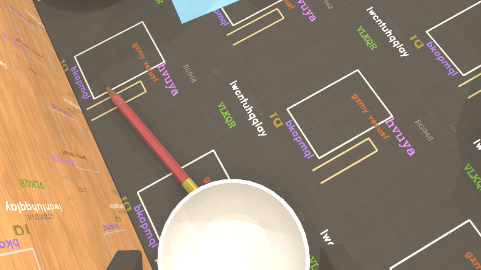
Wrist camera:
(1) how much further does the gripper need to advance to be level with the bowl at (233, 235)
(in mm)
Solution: 135
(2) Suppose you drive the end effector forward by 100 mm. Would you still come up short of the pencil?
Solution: yes
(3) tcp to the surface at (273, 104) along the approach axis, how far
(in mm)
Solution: 188
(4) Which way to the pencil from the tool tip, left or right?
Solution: left
